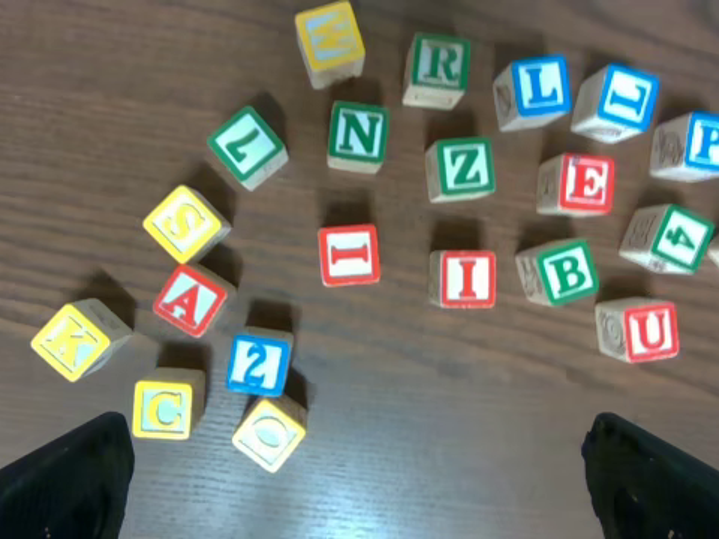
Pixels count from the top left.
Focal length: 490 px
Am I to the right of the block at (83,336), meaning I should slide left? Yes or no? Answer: yes
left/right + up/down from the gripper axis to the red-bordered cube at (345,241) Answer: 0.004 m to the left; 0.027 m down
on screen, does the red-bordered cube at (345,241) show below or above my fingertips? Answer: above
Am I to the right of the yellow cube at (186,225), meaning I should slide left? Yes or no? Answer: yes
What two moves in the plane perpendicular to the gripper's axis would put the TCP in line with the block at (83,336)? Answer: 0.139 m to the left; 0.068 m down
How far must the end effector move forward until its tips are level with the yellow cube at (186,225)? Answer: 0.164 m
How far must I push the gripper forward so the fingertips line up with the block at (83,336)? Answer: 0.138 m
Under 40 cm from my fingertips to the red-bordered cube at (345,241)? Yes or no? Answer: yes
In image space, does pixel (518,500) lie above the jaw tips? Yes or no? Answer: no
